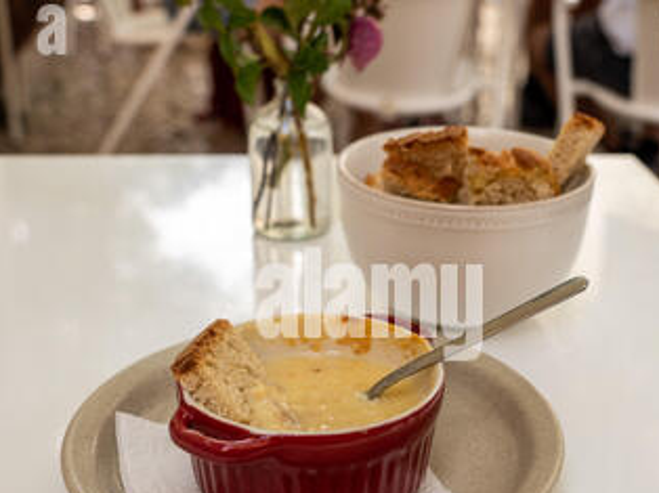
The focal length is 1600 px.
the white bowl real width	4.8 in
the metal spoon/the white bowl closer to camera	the metal spoon
